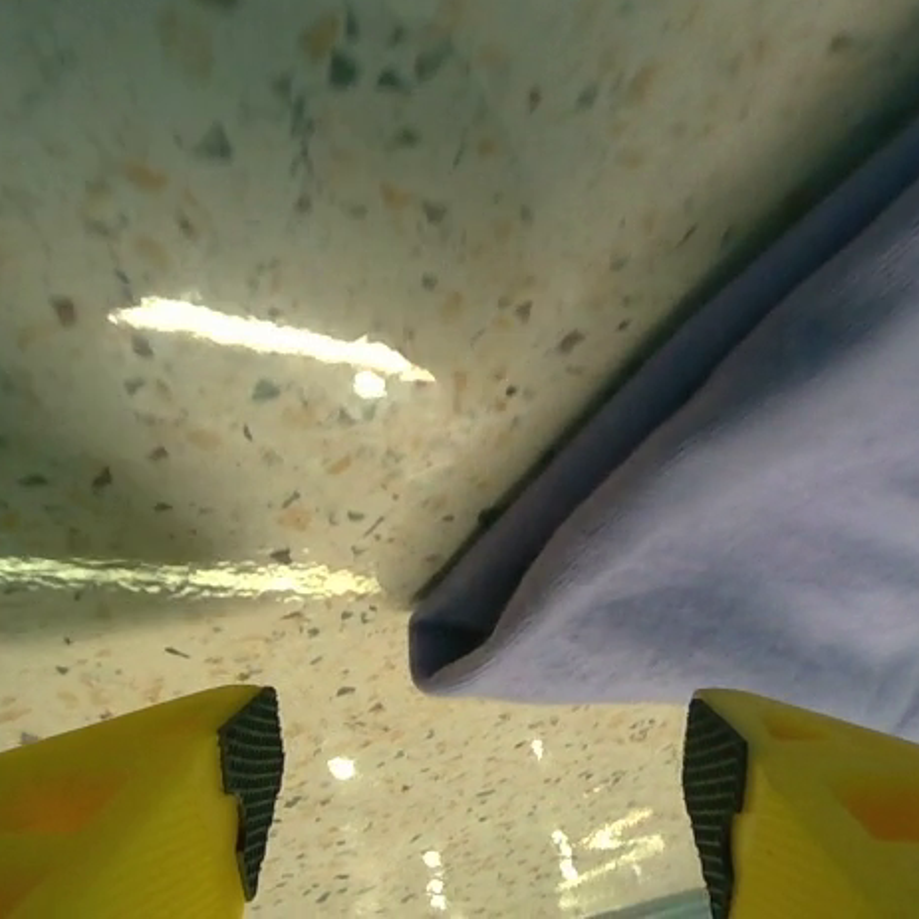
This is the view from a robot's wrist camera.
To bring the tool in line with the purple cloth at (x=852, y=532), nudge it right.
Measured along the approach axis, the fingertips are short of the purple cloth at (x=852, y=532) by 4.1 centimeters.
